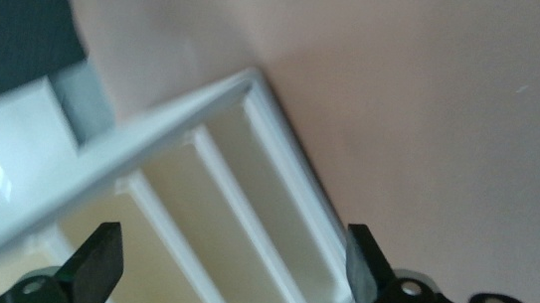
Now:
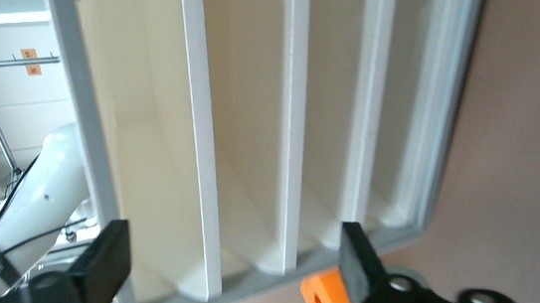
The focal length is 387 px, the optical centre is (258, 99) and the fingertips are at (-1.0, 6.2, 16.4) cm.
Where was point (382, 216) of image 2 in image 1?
[330, 296]
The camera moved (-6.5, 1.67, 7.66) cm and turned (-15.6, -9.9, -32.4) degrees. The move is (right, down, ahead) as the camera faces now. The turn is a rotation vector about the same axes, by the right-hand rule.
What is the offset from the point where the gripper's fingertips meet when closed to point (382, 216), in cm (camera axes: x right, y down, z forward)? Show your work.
In image 1: (330, 296)
Lens distortion: small
Without the rotation = (330, 296) rotated by (15.6, 9.9, 32.4) degrees = (306, 209)
Disparity in x = 306 - 382 = -76 px
Pixels from centre = 306 - 258 = 48 px
Depth = (focal length · move right - pixels from centre · move ahead) / disparity = (387 · (-6.5) - 48 · 7.66) / (-76) = (-2515.5 - 367.68) / (-76) = -2883.18 / (-76) = 37.9 cm
Right of the camera = (x - centre x) · depth / focal length = (382 - 258) · 37.9 / 387 = 12.1 cm
Down from the camera = (y - centre y) · depth / focal length = (216 - 99) · 37.9 / 387 = 11.5 cm
Offset = (right, down, depth) - fingertips = (12.1, 11.5, 37.9) - (-1.0, 6.2, 16.4) = (13.1, 5.3, 21.5) cm
Would closing now pinch that exact spot? no
